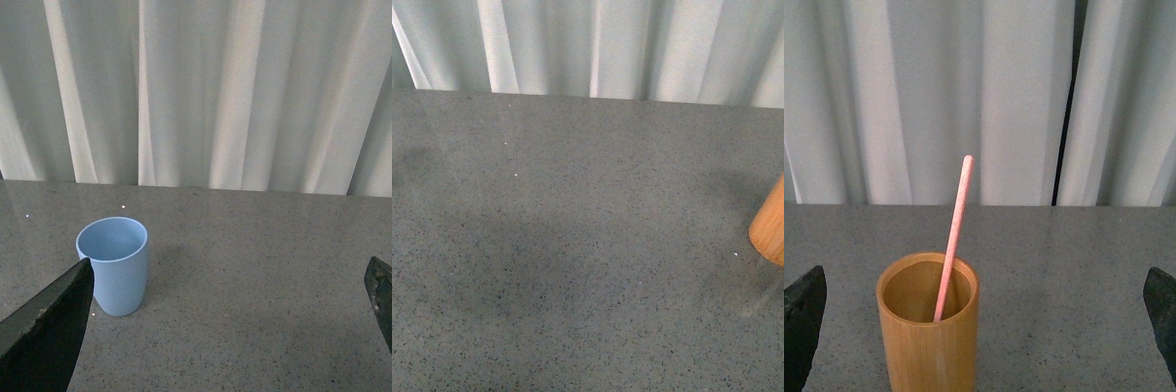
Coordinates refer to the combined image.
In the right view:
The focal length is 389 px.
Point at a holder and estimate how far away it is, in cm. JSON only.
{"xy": [927, 335], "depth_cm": 27.8}
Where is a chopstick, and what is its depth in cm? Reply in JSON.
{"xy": [954, 234], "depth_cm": 32.4}
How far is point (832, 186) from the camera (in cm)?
65.7
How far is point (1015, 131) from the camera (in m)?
0.583
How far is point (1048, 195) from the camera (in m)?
0.648
